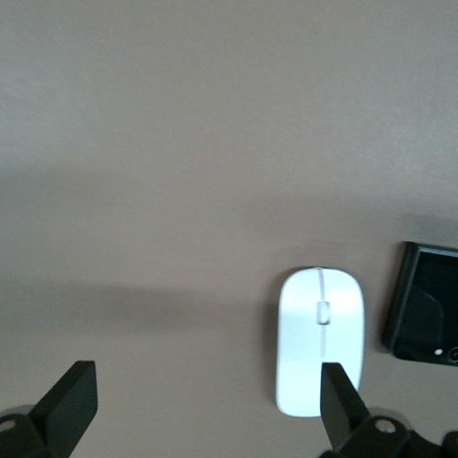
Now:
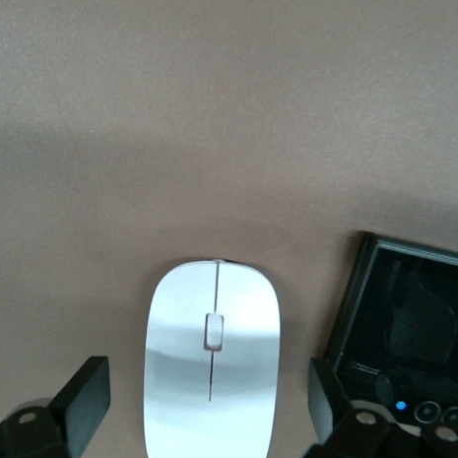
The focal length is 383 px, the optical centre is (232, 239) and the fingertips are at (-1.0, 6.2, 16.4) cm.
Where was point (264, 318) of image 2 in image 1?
[353, 301]
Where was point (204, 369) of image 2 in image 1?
[318, 338]
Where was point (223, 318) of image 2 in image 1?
[328, 303]
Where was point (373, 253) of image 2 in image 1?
[417, 255]
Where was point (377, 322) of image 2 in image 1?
[421, 299]
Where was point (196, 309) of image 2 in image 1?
[311, 299]
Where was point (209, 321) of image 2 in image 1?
[320, 306]
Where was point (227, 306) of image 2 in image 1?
[330, 296]
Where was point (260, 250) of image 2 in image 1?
[343, 259]
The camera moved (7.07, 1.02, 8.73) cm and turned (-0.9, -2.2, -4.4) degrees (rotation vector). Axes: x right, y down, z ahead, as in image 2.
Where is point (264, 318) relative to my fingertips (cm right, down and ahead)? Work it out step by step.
In image 1: (353, 301)
Lens distortion: small
With the camera's turn undone = (353, 301) rotated by (0.9, 2.2, 4.4) degrees = (364, 305)
Parallax in x = 364 - 264 = 100 px
Pixels from centre = 364 - 232 = 132 px
Depth = (focal length * move right - pixels from centre * move ahead) / parallax = (383 * 7.07 - 132 * 8.73) / 100 = (2707.81 - 1152.36) / 100 = 1555.45 / 100 = 15.6 cm
Right of the camera = (x - centre x) * depth / focal length = (264 - 232) * 15.6 / 383 = 1.3 cm
Down from the camera = (y - centre y) * depth / focal length = (318 - 239) * 15.6 / 383 = 3.2 cm
Offset = (right, down, depth) - fingertips = (1.3, 3.2, 15.6) - (-1.0, 6.2, 16.4) = (2.3, -3.0, -0.8) cm
Would closing now pinch that exact spot? no
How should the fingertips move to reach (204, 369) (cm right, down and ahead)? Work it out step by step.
In image 1: (318, 338)
Lens distortion: small
With the camera's turn undone = (318, 338) rotated by (0.9, 2.2, 4.4) degrees = (325, 339)
Parallax in x = 325 - 204 = 121 px
Pixels from centre = 325 - 232 = 93 px
Depth = (focal length * move right - pixels from centre * move ahead) / parallax = (383 * 7.07 - 93 * 8.73) / 121 = (2707.81 - 811.89) / 121 = 1895.92 / 121 = 15.7 cm
Right of the camera = (x - centre x) * depth / focal length = (204 - 232) * 15.7 / 383 = -1.1 cm
Down from the camera = (y - centre y) * depth / focal length = (369 - 239) * 15.7 / 383 = 5.3 cm
Offset = (right, down, depth) - fingertips = (-1.1, 5.3, 15.7) - (-1.0, 6.2, 16.4) = (-0.1, -0.9, -0.7) cm
Would closing now pinch that exact spot? yes
